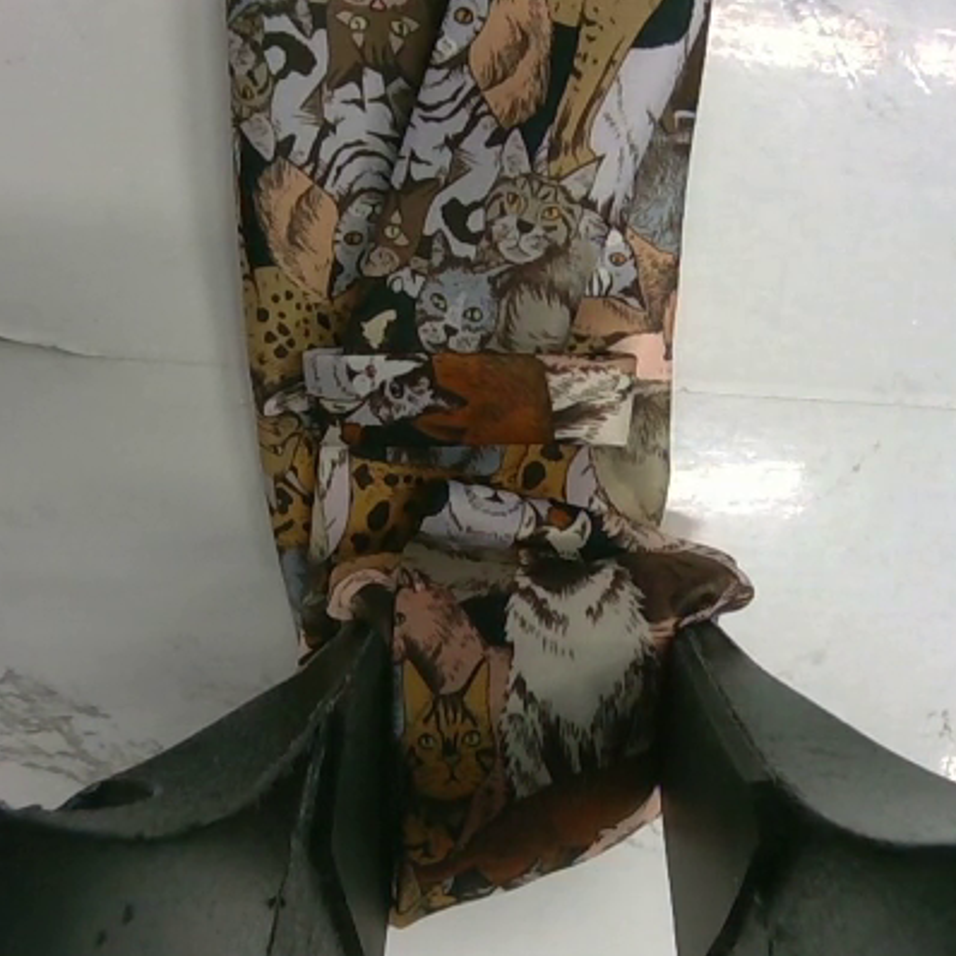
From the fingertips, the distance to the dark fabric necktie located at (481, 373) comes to 4.1 cm.
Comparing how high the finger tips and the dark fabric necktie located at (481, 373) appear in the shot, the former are lower.
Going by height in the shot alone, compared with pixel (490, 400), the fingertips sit lower.
